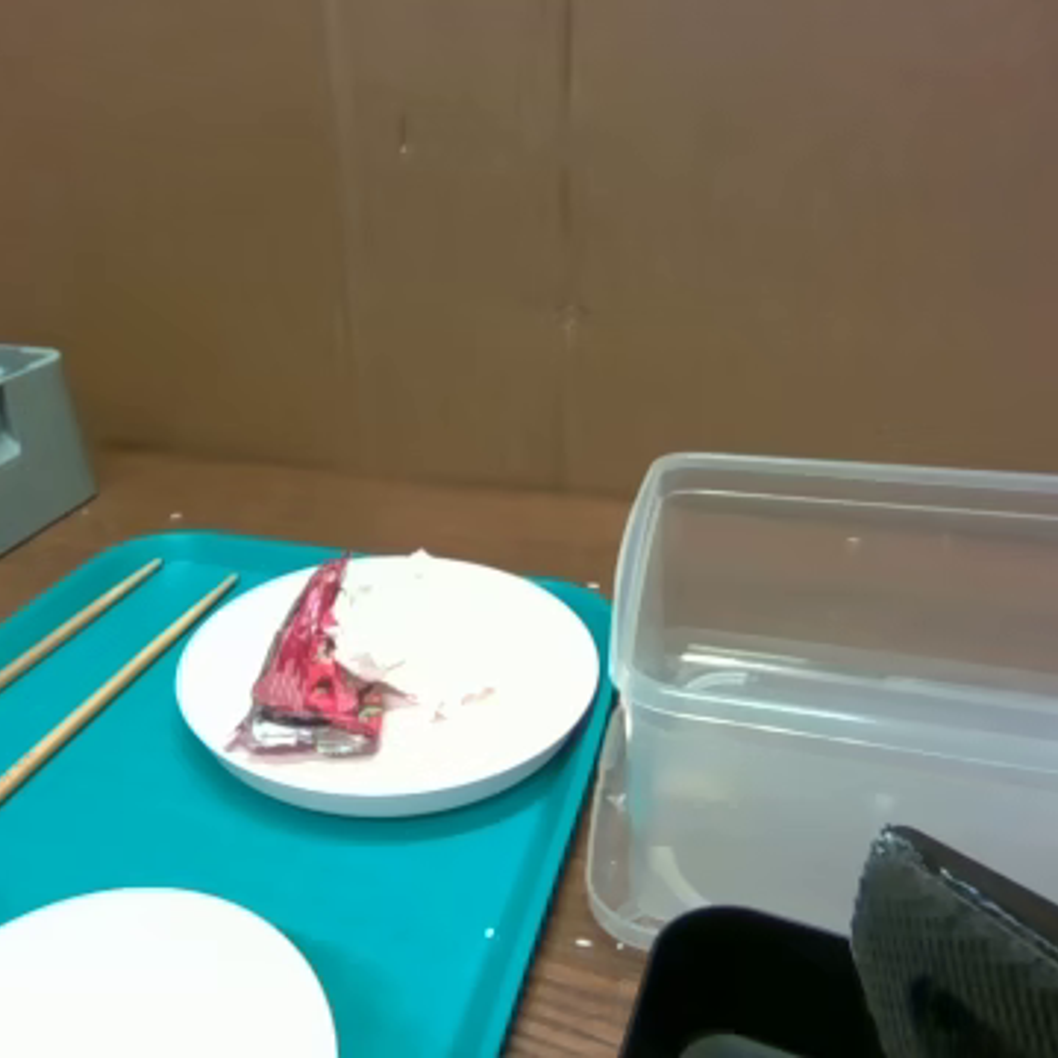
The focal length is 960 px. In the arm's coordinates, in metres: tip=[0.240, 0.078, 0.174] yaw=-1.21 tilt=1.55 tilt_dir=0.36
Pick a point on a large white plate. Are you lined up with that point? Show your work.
Large white plate: at (454, 759)
Going straight down, the gripper lands: below the picture
Gap right in the picture ≈ 0.014 m
Gap up in the picture ≈ 0.233 m
Picture right, in the arm's axes = (cos(yaw), sin(yaw)) = (cos(-1.21), sin(-1.21)) = (0.353, -0.936)
Picture up, in the arm's axes = (-sin(yaw), cos(yaw)) = (0.936, 0.353)
Move = gap right × picture right + gap up × picture up = 0.014 × (0.353, -0.936) + 0.233 × (0.936, 0.353) = (0.223, 0.069) m
New position = tip + move = (0.240, 0.078) + (0.223, 0.069) = (0.463, 0.147) m
Length of the move = √(0.223² + 0.069²) = 0.233 m
Lined up (within 0.02 m)? 0.233 ≥ 0.02, so no
